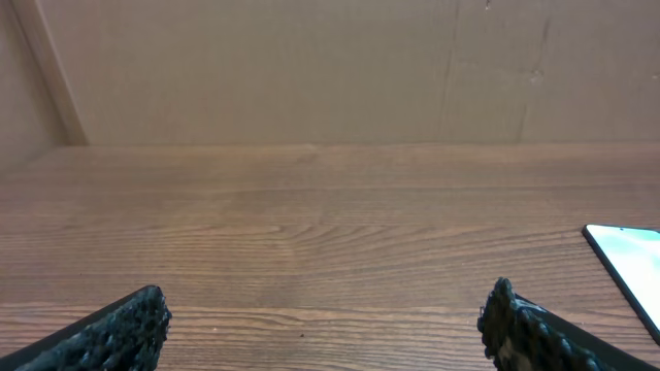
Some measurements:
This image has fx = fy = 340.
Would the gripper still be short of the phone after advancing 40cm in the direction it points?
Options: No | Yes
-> No
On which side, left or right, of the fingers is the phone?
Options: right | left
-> right
